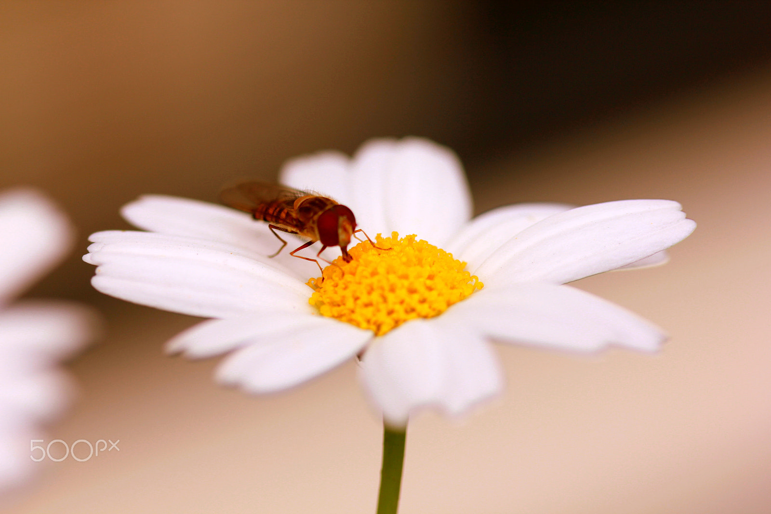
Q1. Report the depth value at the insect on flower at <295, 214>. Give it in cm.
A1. Approximately 7.3 cm.

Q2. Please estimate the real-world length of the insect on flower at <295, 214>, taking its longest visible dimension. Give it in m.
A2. I'd say 0.012 m.

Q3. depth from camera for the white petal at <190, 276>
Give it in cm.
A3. About 6.4 cm.

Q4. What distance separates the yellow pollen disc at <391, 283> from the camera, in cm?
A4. Maybe 6.6 cm.

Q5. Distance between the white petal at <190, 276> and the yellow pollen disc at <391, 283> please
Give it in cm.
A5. Roughly 1.2 cm in a straight line.

